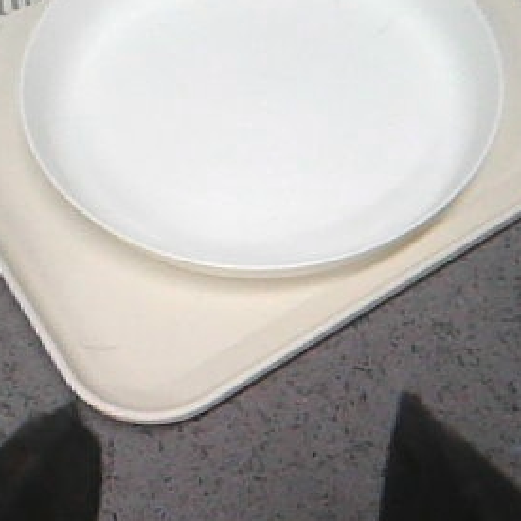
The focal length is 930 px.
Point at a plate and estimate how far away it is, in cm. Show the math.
Position in the image: (260, 93)
Opposite edges: (19, 94), (501, 94)
Size in pixels = 501 - 19 = 482 px
True size ≈ 18.2 cm
Distance = focal length · true size / size in pixels = 930 · 18.2 / 482 = 35.1 cm
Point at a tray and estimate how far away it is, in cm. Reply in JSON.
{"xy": [150, 340], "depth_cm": 31.4}
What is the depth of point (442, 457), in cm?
10.5
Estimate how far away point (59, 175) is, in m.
0.34
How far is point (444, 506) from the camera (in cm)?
10.1
